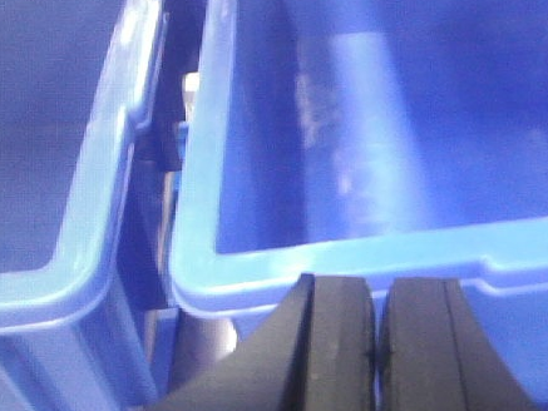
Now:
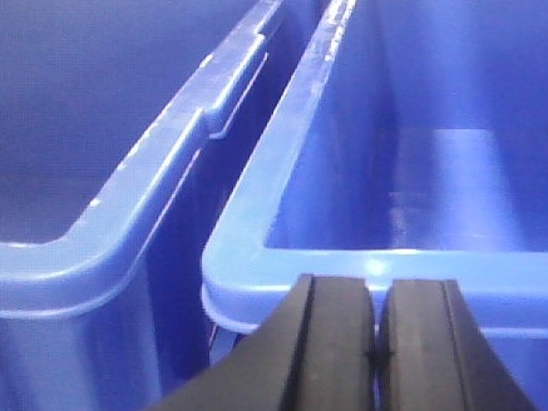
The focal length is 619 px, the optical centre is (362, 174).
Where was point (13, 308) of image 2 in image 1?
[25, 323]
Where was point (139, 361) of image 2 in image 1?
[123, 330]
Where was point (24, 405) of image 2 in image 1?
[41, 380]
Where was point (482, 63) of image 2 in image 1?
out of view
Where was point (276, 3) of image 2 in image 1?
out of view
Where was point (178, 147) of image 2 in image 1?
[118, 153]
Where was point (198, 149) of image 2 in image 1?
[131, 145]
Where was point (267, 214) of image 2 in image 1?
[212, 220]
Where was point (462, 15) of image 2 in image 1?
out of view
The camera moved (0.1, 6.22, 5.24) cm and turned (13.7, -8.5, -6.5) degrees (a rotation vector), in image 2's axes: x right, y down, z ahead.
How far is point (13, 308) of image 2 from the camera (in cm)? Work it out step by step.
Same point in image 1: (25, 323)
Lens distortion: small
With the camera's turn undone = (25, 323) rotated by (-13.7, 8.5, 6.5) degrees = (92, 439)
Shift in y = 439 - 308 = 131 px
Pixels from centre = 439 - 174 = 265 px
Depth = (focal length * move down - pixels from centre * move ahead) / shift = (619 * 6.22 - 265 * 5.24) / 131 = (3850.18 - 1388.6) / 131 = 2461.58 / 131 = 18.8 cm
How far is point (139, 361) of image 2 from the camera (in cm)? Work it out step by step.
Same point in image 1: (123, 330)
Lens distortion: small
With the camera's turn undone = (123, 330) rotated by (-13.7, 8.5, 6.5) degrees = (183, 463)
Shift in y = 463 - 361 = 102 px
Pixels from centre = 463 - 174 = 289 px
Depth = (focal length * move down - pixels from centre * move ahead) / shift = (619 * 6.22 - 289 * 5.24) / 102 = (3850.18 - 1514.36) / 102 = 2335.82 / 102 = 22.9 cm
